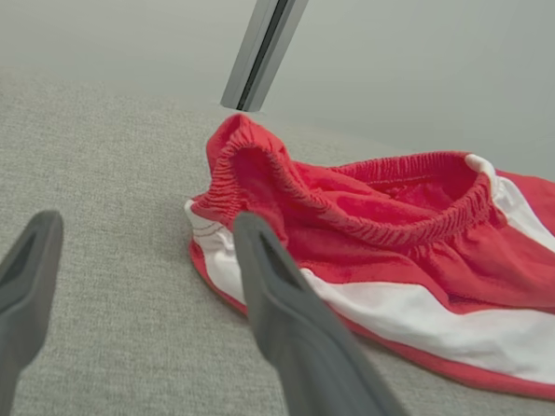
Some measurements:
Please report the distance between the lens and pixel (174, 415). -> Looks like 167 mm.
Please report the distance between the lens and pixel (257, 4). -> Looks like 657 mm.
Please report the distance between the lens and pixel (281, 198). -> Looks like 209 mm.
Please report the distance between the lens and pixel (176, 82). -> Looks like 691 mm.
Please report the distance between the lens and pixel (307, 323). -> Looks like 78 mm.
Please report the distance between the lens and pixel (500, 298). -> Looks like 258 mm.
